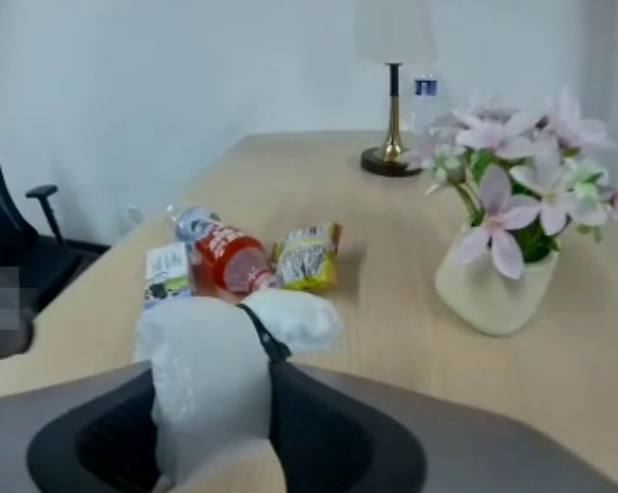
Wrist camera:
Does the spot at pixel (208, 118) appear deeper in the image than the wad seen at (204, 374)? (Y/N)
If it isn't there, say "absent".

Y

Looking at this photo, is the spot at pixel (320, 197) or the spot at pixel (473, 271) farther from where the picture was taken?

spot at pixel (320, 197)

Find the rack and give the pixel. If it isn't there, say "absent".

absent

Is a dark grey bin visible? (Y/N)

N

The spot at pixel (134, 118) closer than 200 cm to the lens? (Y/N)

Y

